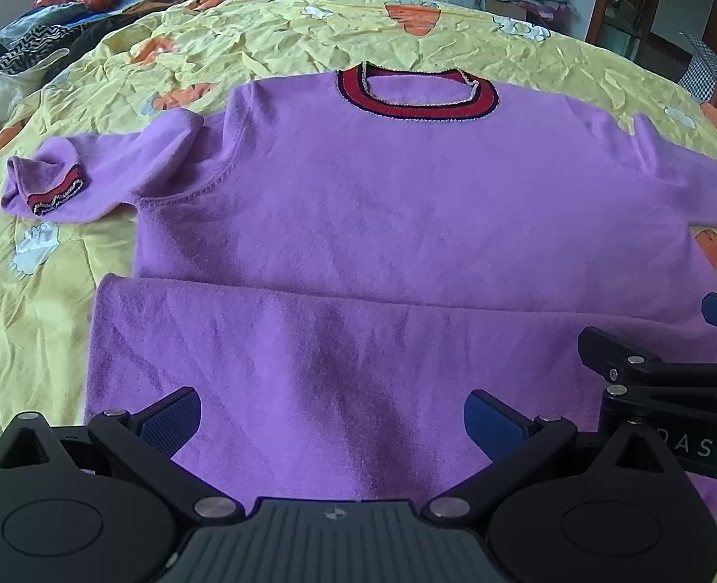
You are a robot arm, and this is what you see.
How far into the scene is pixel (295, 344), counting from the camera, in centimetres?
20.9 centimetres
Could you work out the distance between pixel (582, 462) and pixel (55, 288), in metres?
0.348 metres
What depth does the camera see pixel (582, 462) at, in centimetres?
7.7 centimetres
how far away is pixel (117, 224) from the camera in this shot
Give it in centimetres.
28.7 centimetres
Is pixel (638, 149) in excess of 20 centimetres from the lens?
yes
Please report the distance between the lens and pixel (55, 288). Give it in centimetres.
25.4 centimetres
